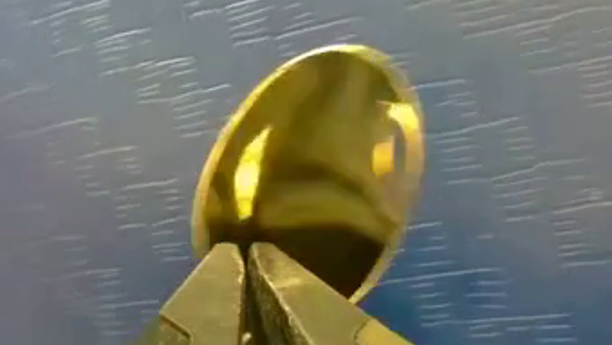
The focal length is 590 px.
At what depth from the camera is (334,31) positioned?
0.382ft

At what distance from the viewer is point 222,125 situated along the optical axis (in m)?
0.119

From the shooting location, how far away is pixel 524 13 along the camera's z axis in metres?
0.113

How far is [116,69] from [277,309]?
68mm

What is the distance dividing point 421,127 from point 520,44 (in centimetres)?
2.2

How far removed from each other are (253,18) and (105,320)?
7.1 cm

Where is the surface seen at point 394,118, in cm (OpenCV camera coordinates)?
(1.6, -1.0, 11.8)

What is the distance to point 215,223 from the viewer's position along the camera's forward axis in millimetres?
124

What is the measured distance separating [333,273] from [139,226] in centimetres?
4.2

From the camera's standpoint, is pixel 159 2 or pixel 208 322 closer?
pixel 208 322

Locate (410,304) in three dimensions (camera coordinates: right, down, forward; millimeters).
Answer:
(20, 26, 118)

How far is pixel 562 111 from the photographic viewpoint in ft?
0.369

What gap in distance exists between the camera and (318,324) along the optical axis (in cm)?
7.4

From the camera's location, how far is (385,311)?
0.393 ft

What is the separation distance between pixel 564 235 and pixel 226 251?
6.2 centimetres

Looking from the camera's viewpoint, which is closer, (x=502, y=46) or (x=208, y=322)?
(x=208, y=322)

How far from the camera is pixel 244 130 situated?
0.122m

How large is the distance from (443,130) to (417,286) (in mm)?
30

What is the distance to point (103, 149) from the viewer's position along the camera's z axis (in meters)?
0.122

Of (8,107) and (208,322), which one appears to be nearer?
(208,322)

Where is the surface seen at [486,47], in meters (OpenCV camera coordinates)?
(0.032, -0.023, 0.114)
